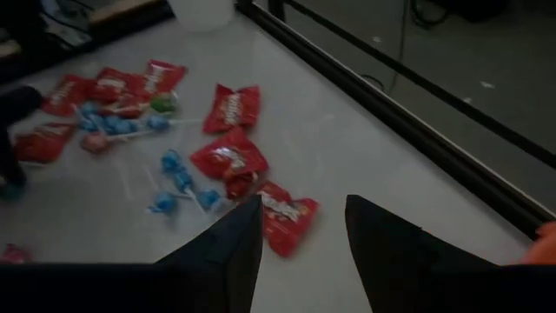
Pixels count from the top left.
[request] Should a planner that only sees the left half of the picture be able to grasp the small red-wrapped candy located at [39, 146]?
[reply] yes
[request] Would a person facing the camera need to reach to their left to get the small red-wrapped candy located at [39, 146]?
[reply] no
